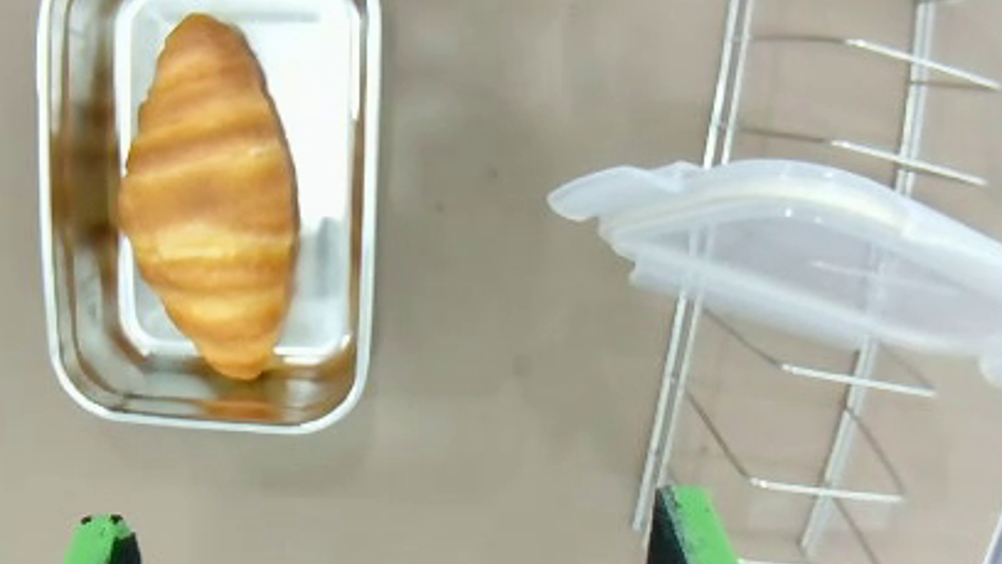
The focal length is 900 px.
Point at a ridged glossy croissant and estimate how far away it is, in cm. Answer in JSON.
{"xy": [208, 195], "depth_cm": 32.8}
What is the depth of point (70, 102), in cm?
33.6
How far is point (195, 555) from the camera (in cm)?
42.4
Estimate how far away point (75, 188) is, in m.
0.344
